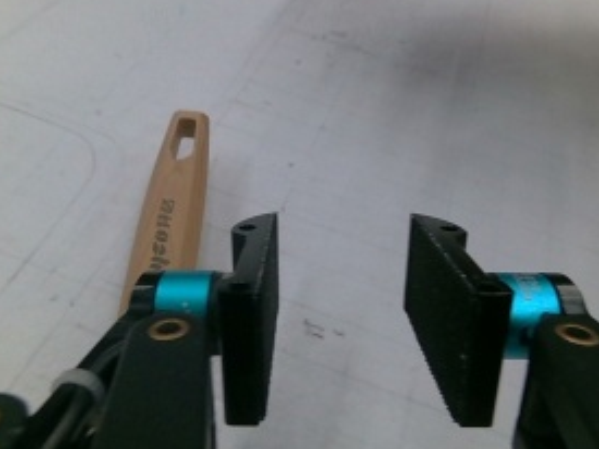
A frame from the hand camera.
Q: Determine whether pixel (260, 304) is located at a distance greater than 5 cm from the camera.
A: yes
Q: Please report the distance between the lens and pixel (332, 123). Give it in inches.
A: roughly 9.8 in
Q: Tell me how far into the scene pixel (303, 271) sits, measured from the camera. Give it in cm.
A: roughly 19.3 cm
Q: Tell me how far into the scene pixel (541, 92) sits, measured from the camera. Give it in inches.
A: roughly 11.5 in
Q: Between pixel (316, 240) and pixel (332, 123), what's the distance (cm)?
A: roughly 7.7 cm
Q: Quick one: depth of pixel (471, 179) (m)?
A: roughly 0.238 m
